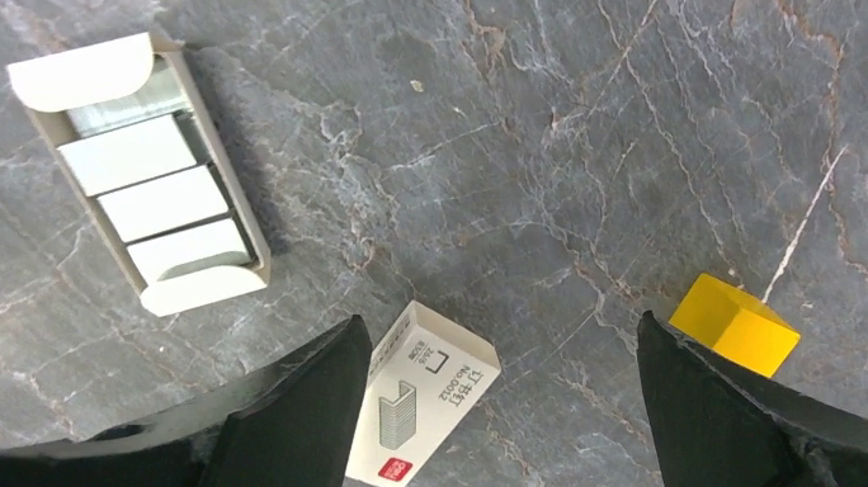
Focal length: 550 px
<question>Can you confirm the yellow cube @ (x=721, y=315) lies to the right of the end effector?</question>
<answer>Yes</answer>
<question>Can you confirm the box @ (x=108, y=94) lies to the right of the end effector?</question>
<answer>No</answer>
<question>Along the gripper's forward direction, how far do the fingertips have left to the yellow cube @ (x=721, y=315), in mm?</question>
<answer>9mm</answer>
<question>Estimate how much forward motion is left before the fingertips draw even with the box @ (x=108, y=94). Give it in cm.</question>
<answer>1.8cm</answer>
